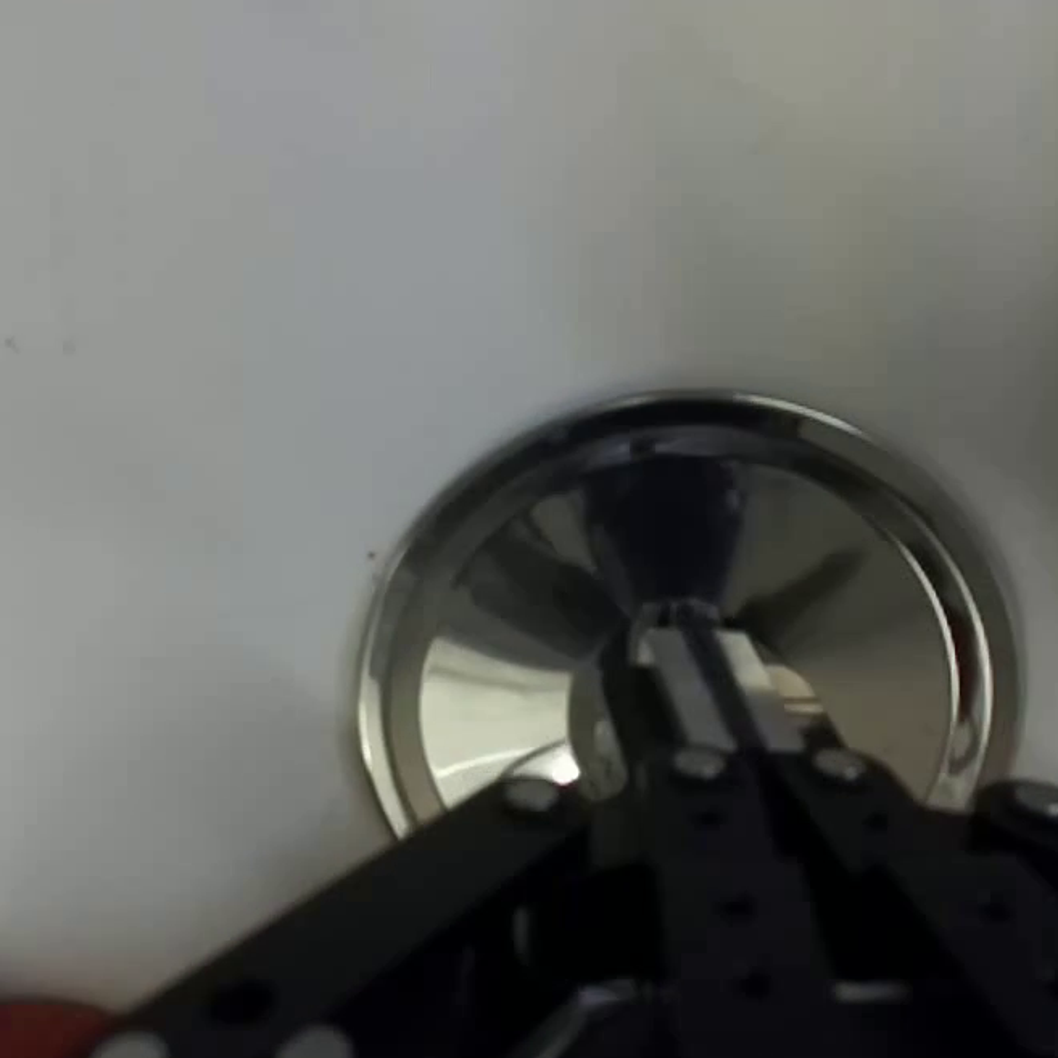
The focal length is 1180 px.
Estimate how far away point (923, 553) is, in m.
0.17
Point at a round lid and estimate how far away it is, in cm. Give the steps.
Position in the image: (722, 501)
Opposite edges: (367, 621), (999, 592)
Size in the image = √((999 - 367)² + (621 - 592)²) = 633 px
Physical size ≈ 9.4 cm
Depth = focal length · physical size / size in the image = 1180 · 9.4 / 633 = 17.5 cm
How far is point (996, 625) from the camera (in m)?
0.17
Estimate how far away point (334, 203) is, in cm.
16.8
